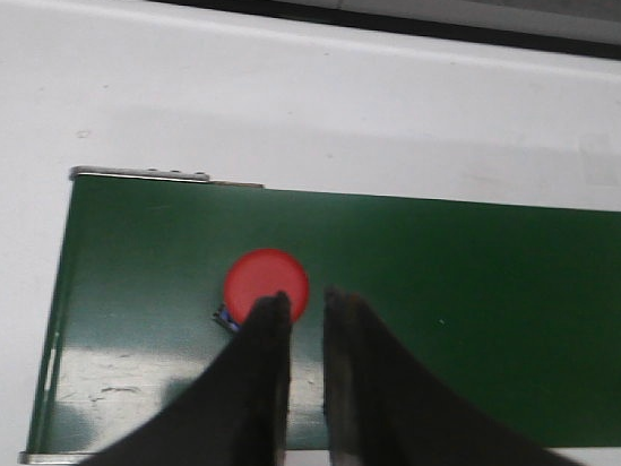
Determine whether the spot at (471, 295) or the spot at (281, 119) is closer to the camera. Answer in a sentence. Out of the spot at (471, 295) and the spot at (281, 119), closest to the camera is the spot at (471, 295).
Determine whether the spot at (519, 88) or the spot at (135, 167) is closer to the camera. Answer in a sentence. Out of the spot at (519, 88) and the spot at (135, 167), closest to the camera is the spot at (135, 167).
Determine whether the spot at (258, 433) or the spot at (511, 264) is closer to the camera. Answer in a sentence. Out of the spot at (258, 433) and the spot at (511, 264), closest to the camera is the spot at (258, 433).
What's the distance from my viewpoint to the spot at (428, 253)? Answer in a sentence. The image puts the spot at (428, 253) at a depth of 13.2 in.
